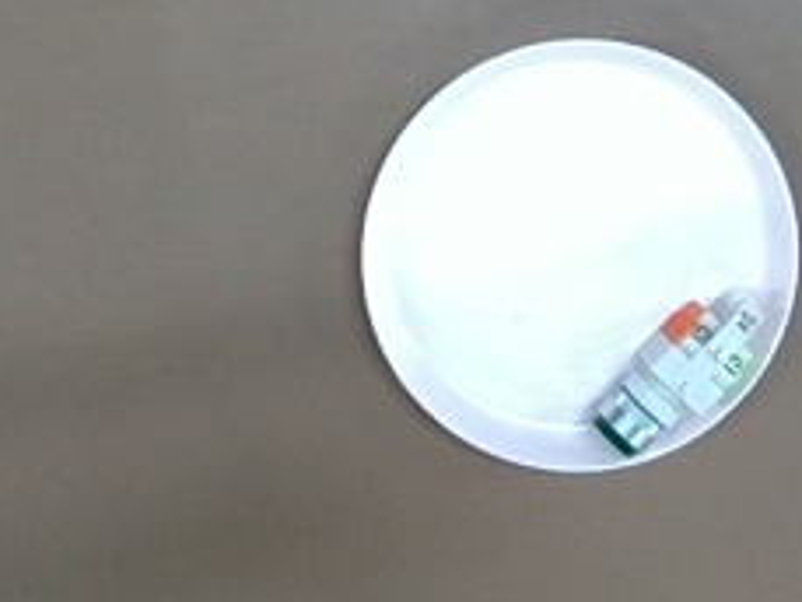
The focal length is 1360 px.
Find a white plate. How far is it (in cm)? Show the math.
Position in the image: (576, 190)
Endpoints: (362, 257), (796, 257)
Size in the image = 796 - 362 = 434 px
Actual size: about 18.6 cm
Distance = focal length * actual size / size in the image = 1360 * 18.6 / 434 = 58.3 cm
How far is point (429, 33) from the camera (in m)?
0.583
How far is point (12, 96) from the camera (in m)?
0.590
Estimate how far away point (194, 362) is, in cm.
60.1
